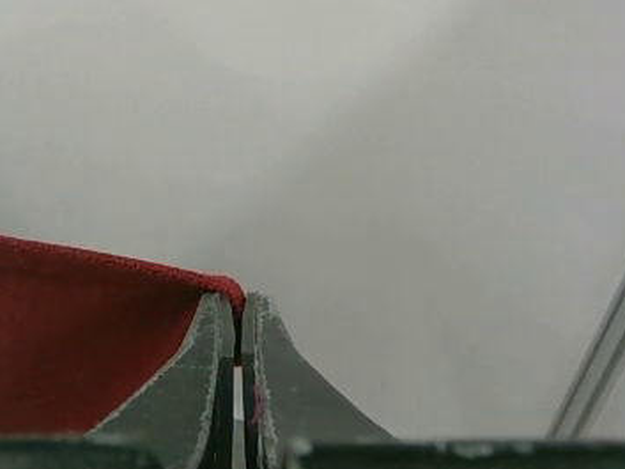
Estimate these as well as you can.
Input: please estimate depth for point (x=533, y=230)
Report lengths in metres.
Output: 0.725
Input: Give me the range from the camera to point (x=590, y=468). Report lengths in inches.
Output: 1.4
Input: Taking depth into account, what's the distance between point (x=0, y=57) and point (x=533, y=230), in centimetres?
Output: 56.5
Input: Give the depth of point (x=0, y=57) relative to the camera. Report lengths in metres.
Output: 0.659
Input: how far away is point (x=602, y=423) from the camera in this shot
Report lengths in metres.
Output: 0.784
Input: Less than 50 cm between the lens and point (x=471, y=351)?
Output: Nope
